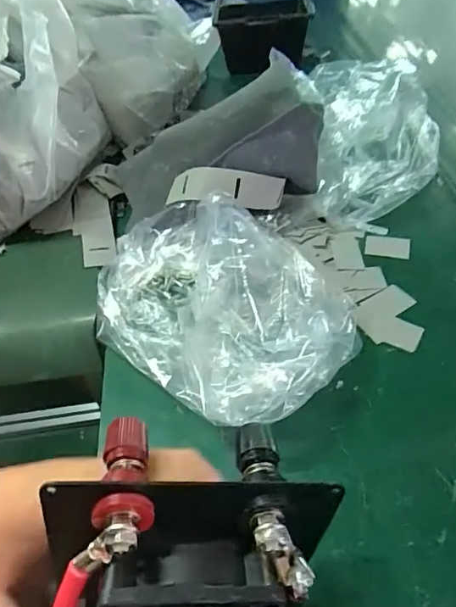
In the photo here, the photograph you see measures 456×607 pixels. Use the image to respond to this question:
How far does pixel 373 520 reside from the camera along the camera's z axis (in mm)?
241

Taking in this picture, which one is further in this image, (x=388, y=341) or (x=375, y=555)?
(x=388, y=341)

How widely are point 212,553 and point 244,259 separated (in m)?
0.191

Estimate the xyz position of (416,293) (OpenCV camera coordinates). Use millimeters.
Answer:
(132, -7, 340)

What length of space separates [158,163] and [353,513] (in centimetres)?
30.4

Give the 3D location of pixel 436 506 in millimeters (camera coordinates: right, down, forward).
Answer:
(105, 102, 243)

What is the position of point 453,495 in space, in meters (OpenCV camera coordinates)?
(0.115, 0.098, 0.246)

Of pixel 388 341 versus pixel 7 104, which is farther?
pixel 7 104

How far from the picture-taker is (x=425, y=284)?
344 millimetres

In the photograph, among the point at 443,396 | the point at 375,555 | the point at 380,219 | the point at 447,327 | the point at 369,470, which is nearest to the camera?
the point at 375,555

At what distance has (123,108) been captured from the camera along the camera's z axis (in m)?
0.467

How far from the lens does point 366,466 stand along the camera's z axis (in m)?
0.260

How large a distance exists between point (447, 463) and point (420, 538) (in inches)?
1.75

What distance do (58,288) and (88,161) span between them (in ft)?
0.455

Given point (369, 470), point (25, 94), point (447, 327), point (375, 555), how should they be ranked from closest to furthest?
point (375, 555)
point (369, 470)
point (447, 327)
point (25, 94)

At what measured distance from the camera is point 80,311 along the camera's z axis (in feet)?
1.138

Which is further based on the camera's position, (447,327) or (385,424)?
(447,327)

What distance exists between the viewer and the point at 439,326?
0.321m

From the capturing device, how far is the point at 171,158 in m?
0.405

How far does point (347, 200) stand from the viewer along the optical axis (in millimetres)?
380

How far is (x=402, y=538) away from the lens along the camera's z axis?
0.769 ft

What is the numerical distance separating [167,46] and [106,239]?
0.241 meters

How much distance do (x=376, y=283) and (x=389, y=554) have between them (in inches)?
7.20
